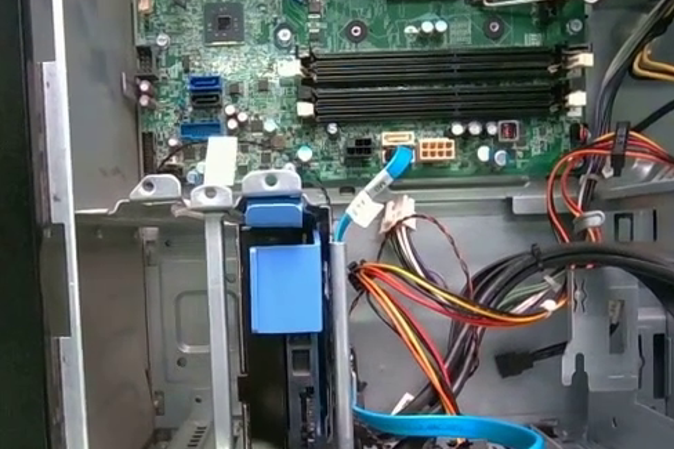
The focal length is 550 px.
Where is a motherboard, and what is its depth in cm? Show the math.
Location: (333, 47)
Endpoints: (140, 57), (573, 57)
Apparent size = 573 - 140 = 433 px
Physical size ≈ 22.8 cm
Distance = focal length * physical size / apparent size = 550 * 22.8 / 433 = 29.0 cm
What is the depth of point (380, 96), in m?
0.292
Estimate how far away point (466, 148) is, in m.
0.298
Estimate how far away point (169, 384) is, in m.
0.321
